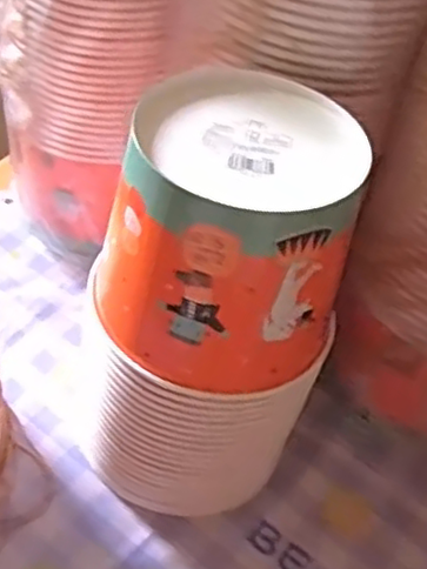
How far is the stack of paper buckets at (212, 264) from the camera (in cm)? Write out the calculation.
Edges: (275, 74), (156, 510)
Real span ≈ 30.1 cm
Span in the image = √((275 - 156)² + (510 - 74)²) = 452 px
Focal length ≈ 770 px
Depth = focal length × real span / span in the image = 770 × 30.1 / 452 = 51.3 cm
